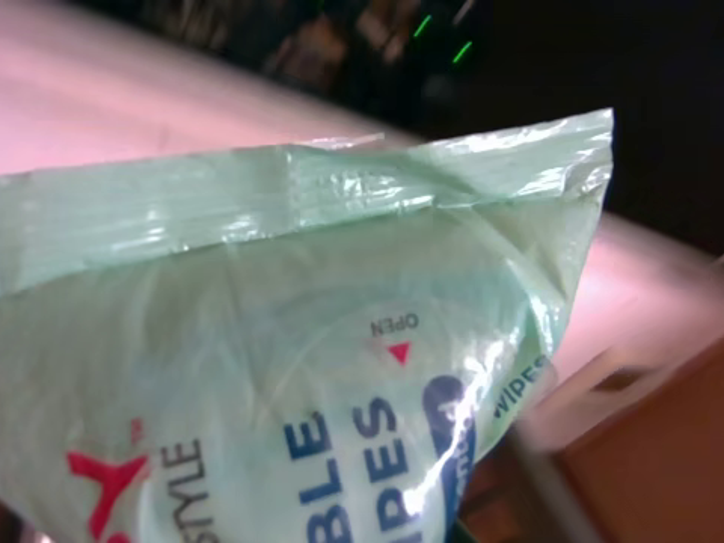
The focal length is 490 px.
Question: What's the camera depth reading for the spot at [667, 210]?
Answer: 23.5 in.

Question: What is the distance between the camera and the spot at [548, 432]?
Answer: 31.1 in.

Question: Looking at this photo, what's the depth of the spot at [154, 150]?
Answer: 10.7 in.

